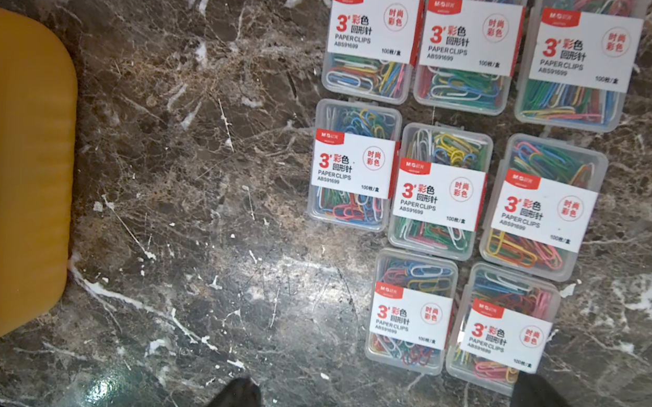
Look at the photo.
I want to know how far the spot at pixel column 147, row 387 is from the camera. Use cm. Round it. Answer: Estimated at 34 centimetres.
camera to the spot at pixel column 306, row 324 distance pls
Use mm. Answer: It's about 269 millimetres away.
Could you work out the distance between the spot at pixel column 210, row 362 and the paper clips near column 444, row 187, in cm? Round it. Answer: Approximately 23 centimetres.
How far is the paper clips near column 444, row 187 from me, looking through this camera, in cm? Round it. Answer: About 19 centimetres from the camera.
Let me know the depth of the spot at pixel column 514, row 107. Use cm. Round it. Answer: It's about 18 centimetres away.
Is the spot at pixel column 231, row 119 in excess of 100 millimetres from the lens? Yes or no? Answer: yes
